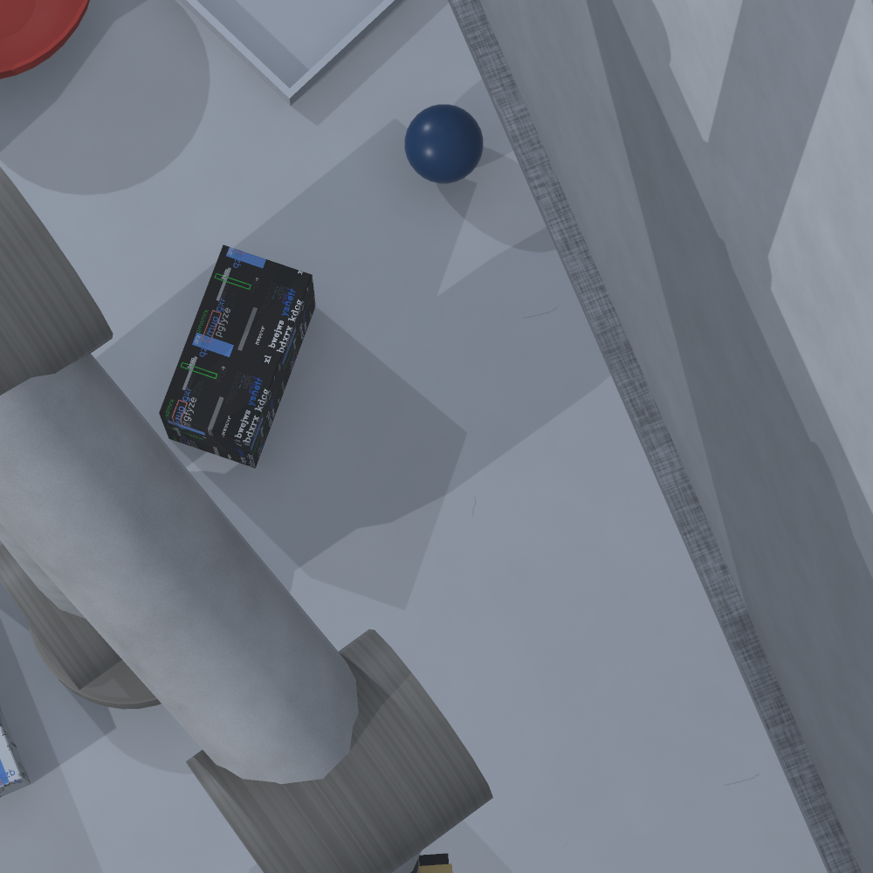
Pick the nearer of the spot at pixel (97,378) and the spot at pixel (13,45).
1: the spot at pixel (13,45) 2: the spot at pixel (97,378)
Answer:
2
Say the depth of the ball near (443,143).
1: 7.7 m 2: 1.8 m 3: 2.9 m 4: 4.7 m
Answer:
2
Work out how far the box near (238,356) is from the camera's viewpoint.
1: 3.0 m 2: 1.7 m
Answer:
2
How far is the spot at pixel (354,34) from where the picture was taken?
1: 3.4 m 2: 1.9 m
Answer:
2
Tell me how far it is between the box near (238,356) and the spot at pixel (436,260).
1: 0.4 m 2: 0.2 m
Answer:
2
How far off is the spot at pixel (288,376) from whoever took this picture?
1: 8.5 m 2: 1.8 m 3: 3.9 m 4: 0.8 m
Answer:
2
